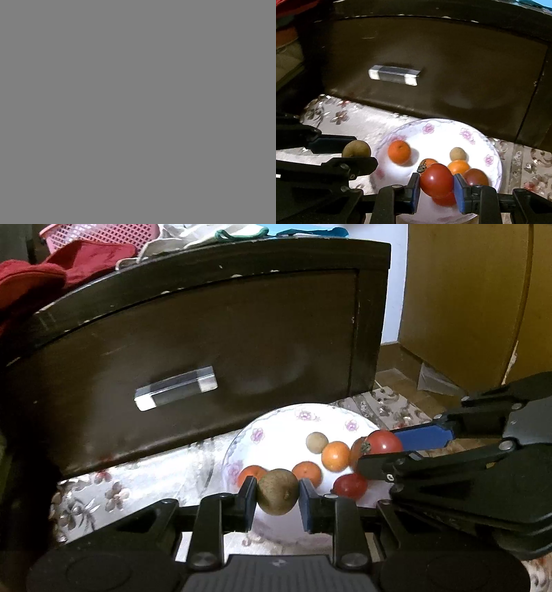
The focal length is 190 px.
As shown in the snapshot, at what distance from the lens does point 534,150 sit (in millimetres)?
274

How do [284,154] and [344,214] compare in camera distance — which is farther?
[284,154]

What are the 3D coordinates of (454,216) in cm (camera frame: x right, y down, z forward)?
(4.5, 12.1, 19.2)

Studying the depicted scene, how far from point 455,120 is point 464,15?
18.2 cm

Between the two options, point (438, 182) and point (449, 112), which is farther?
point (449, 112)

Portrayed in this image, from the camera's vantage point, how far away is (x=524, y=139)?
0.28 m

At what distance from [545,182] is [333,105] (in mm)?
453

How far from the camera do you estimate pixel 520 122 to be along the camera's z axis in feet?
0.90

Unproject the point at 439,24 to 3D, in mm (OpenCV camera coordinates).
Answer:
(31, -122, 244)

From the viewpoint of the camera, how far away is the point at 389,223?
0.06 meters

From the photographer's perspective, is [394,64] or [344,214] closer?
[344,214]

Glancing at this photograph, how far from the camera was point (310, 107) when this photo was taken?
1.380ft

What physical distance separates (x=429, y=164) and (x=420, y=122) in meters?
0.09

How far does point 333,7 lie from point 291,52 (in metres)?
0.18

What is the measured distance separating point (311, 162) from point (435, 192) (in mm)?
270

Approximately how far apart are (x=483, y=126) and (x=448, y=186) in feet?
0.70

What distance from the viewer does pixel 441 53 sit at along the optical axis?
10.63 inches

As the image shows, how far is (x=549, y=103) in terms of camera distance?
0.754 feet

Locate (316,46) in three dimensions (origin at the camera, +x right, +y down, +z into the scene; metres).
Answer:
(-0.221, -0.150, 0.372)

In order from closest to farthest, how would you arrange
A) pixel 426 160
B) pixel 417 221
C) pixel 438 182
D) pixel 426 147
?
pixel 438 182 < pixel 417 221 < pixel 426 160 < pixel 426 147

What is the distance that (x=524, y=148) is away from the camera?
279mm

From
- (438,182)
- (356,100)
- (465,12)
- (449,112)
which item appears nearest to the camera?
(438,182)

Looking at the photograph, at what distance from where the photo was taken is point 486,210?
0.07 m
